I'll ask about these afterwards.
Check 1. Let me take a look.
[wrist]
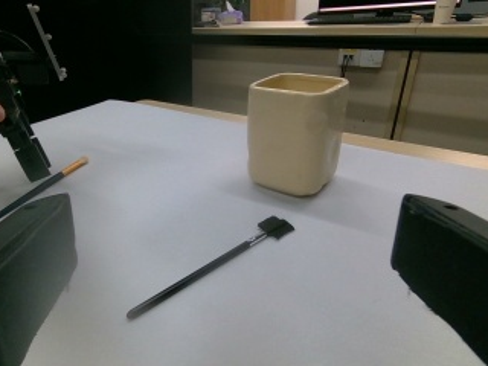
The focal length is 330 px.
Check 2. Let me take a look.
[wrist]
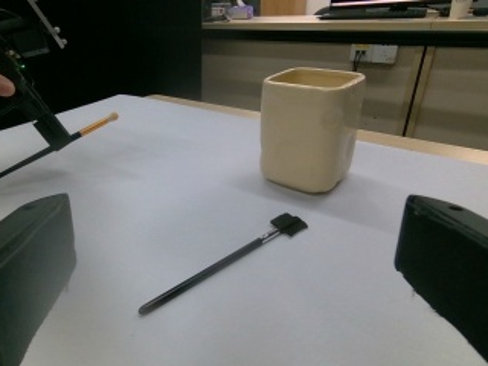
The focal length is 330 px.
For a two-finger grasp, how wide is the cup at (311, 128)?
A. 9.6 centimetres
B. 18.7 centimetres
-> A
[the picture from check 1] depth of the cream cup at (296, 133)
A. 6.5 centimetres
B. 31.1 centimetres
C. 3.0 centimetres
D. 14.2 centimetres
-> B
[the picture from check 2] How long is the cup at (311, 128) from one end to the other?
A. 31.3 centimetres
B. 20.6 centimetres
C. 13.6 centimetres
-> C
